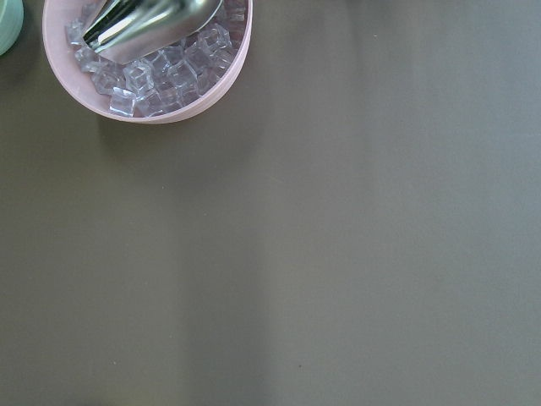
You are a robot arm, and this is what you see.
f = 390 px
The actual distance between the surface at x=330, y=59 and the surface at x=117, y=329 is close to 14.9 in.
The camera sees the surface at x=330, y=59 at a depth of 16.8 in.
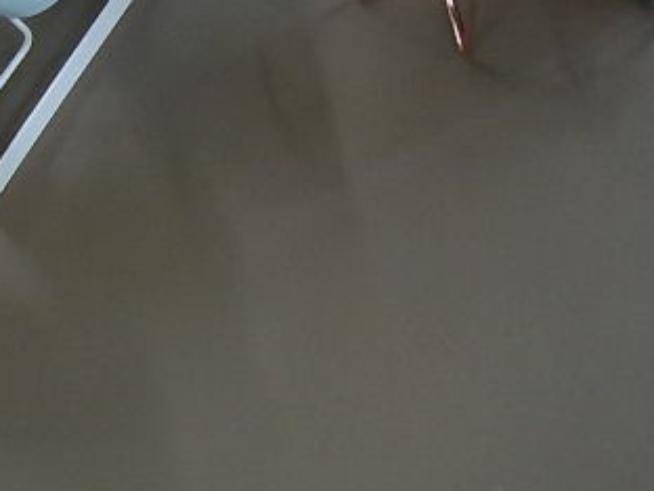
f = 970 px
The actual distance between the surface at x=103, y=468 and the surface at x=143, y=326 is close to 2.4 in.
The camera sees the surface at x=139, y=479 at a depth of 15.6 in.
